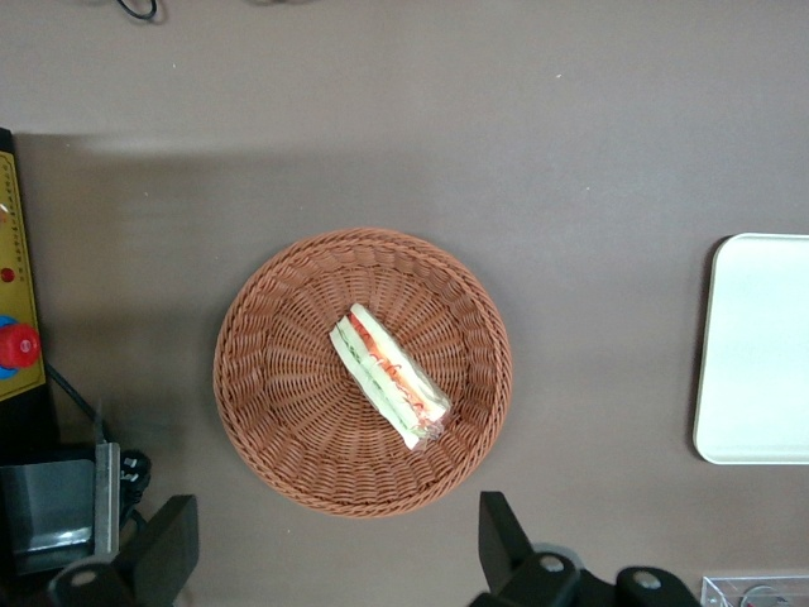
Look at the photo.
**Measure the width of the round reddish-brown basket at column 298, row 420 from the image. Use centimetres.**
Something like 29.4 centimetres.

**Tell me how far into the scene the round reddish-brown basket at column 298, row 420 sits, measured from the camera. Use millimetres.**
The depth is 532 millimetres.

